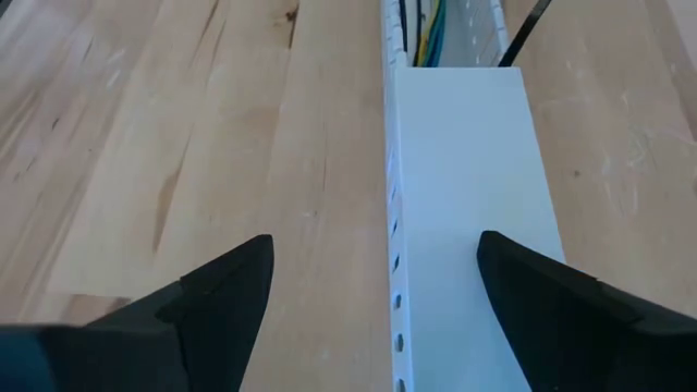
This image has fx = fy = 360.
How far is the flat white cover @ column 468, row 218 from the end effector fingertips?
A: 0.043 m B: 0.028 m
B
